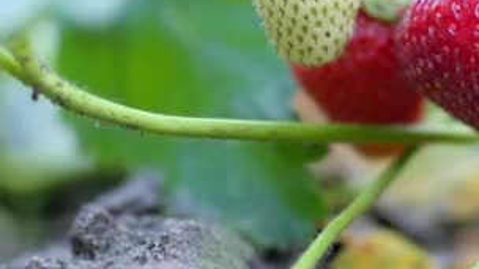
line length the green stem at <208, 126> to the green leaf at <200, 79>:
108 mm.
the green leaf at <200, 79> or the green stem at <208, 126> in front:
The green stem.
